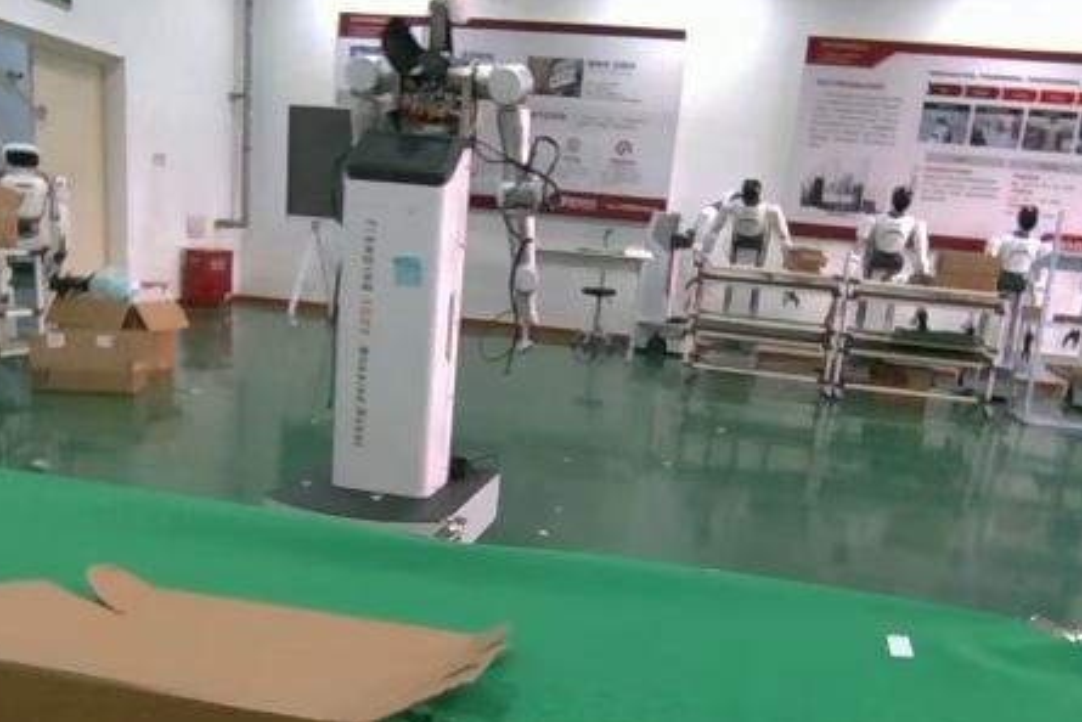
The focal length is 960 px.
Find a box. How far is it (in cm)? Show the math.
Pixel: (98, 348)
Opposite edges: (36, 340), (176, 351)
Span in the image = sqrt((176 - 36)^2 + (351 - 340)^2) = 140 px
Actual span: about 69.9 cm
Depth = focal length * actual span / span in the image = 960 * 69.9 / 140 = 479.3 cm
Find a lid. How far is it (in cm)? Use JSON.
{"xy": [331, 667], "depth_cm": 57.1}
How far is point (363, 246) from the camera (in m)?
2.501
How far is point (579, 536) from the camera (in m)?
3.289
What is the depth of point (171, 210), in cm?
670.9
